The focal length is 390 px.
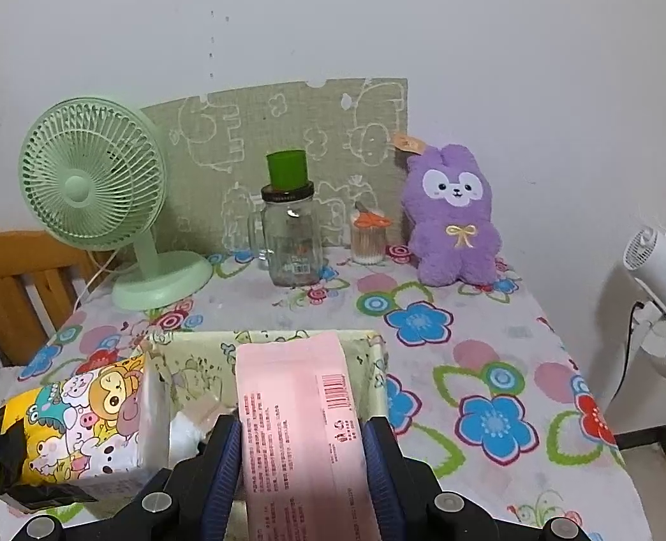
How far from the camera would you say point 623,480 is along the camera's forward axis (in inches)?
9.41

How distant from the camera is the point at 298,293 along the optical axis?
54.8cm

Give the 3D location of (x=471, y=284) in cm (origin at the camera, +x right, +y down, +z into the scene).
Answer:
(20.0, 1.6, 54.6)

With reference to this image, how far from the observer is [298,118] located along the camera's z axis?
23.46 inches

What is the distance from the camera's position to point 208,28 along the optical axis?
521 mm

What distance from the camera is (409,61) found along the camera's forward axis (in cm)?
54.7

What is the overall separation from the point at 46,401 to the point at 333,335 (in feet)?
0.38

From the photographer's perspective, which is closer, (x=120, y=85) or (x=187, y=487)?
(x=187, y=487)

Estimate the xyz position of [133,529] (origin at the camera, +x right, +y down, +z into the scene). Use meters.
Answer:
(-0.040, 0.050, 0.058)

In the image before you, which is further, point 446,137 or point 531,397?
point 446,137

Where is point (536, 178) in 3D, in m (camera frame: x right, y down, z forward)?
(0.359, -0.172, 0.617)

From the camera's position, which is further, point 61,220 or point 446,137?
point 446,137

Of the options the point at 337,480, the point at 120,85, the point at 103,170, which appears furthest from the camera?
the point at 120,85

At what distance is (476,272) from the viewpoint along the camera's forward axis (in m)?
0.53

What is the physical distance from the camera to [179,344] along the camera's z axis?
0.987 feet

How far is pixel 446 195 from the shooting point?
1.770ft

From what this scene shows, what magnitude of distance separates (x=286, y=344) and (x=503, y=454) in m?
0.26

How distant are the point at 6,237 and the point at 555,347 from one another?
1.02m

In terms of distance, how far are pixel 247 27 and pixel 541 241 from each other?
0.62m

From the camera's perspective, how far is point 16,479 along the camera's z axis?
0.09m

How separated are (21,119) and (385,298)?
0.77 meters

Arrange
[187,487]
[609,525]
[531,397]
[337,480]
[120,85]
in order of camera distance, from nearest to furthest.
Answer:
[187,487]
[337,480]
[609,525]
[531,397]
[120,85]

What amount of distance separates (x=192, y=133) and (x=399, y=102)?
33.8cm
